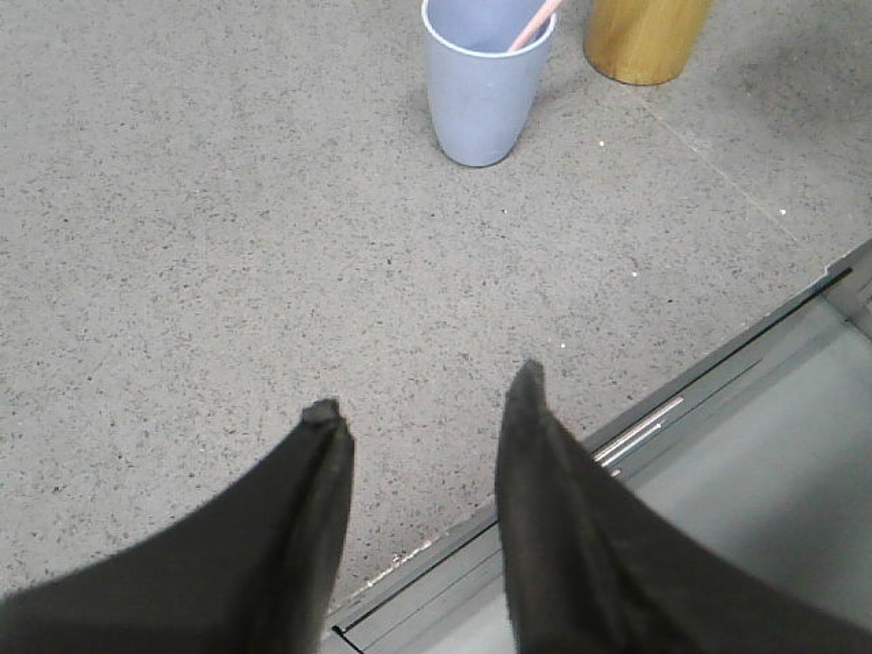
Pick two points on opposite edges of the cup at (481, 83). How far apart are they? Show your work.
Actual size ≈ 6.9 cm
Opposite edges: (427, 83), (538, 83)
Size in the image = 538 - 427 = 111 px
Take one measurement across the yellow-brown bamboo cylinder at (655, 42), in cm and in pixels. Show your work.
Actual size ≈ 7.9 cm
Opposite edges: (585, 42), (694, 42)
Size in the image = 694 - 585 = 109 px
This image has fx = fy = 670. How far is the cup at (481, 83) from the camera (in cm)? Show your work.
Depth = focal length * actual size / size in the image = 670 * 6.9 / 111 = 41.6 cm
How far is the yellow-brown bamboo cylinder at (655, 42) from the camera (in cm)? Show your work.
Depth = focal length * actual size / size in the image = 670 * 7.9 / 109 = 48.6 cm
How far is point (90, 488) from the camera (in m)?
0.350
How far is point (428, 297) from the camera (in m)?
0.414
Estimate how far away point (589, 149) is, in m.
0.480
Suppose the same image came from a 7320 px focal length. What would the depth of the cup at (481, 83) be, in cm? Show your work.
Depth = focal length * actual size / size in the image = 7320 * 6.9 / 111 = 455.0 cm
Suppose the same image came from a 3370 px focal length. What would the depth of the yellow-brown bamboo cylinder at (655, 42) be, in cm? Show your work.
Depth = focal length * actual size / size in the image = 3370 * 7.9 / 109 = 244.2 cm
